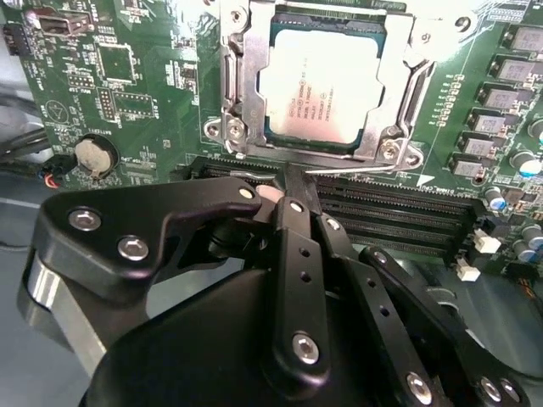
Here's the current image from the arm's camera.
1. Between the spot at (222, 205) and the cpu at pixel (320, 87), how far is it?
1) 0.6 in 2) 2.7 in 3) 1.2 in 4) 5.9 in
2
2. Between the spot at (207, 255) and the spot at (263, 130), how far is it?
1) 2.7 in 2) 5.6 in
1
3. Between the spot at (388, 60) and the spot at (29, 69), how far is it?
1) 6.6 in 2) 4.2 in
1
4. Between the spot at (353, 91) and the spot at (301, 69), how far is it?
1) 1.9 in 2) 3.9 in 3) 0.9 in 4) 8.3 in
3
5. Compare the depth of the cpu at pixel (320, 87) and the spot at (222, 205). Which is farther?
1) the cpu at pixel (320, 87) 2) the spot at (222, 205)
1
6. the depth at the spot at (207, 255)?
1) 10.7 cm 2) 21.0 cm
1
